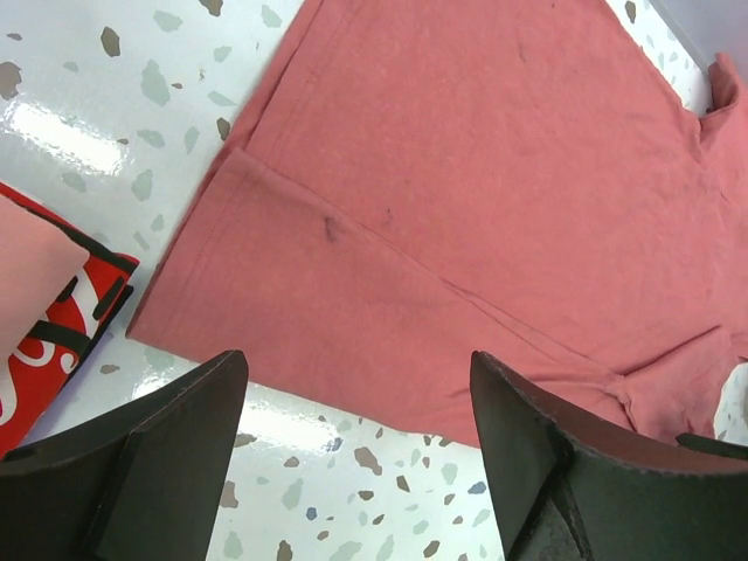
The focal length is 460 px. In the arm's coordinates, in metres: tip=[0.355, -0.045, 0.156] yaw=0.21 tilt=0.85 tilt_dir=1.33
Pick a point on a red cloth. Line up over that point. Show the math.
Red cloth: at (445, 178)
Where the gripper would land: (257, 303)
Offset right in the picture ~ 0.137 m
Offset up in the picture ~ 0.084 m
Picture right, in the arm's axes = (cos(yaw), sin(yaw)) = (cos(0.21), sin(0.21)) = (0.978, 0.208)
Picture up, in the arm's axes = (-sin(yaw), cos(yaw)) = (-0.208, 0.978)
Move = offset right * picture right + offset up * picture up = 0.137 * (0.978, 0.208) + 0.084 * (-0.208, 0.978) = (0.117, 0.111) m
New position = tip + move = (0.355, -0.045) + (0.117, 0.111) = (0.472, 0.066) m
Length of the move = sqrt(0.117**2 + 0.111**2) = 0.161 m
Lined up already (within 0.02 m)? 0.161 >= 0.02, so no
